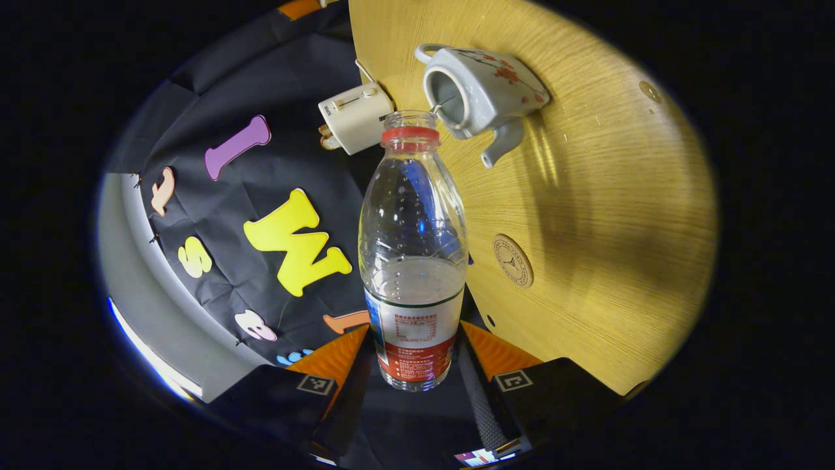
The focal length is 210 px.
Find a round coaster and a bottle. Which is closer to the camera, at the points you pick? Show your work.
Round coaster: at (511, 258), depth: about 29.8 cm
Bottle: at (413, 229), depth: about 9.6 cm
Depths: 9.6 < 29.8
Answer: bottle
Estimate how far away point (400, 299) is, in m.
0.100
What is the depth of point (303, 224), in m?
0.578
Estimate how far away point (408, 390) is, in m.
0.119
